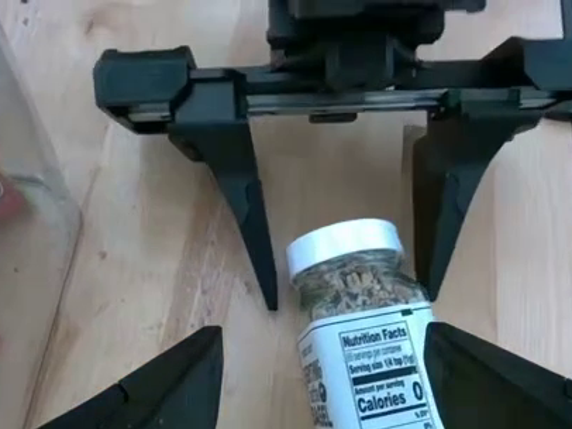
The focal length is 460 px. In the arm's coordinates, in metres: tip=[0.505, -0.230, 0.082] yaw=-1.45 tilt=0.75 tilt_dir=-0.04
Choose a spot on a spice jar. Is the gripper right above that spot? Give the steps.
Spice jar: at (367, 374)
Where the gripper would land: (274, 382)
Error right in the picture ≈ 0.024 m
Error up in the picture ≈ -0.003 m
Picture right, in the arm's axes = (cos(yaw), sin(yaw)) = (cos(-1.45), sin(-1.45)) = (0.121, -0.993)
Picture up, in the arm's axes = (-sin(yaw), cos(yaw)) = (0.993, 0.121)
Move = error right · picture right + error up · picture up = 0.024 · (0.121, -0.993) + (-0.003) · (0.993, 0.121) = (0.000, -0.024) m
Goal = tip + move = (0.505, -0.230) + (0.000, -0.024) = (0.505, -0.254) m
Distance to move = √(0.000² + (-0.024)²) = 0.024 m
Lined up (within 0.02 m)? 0.024 ≥ 0.02, so no
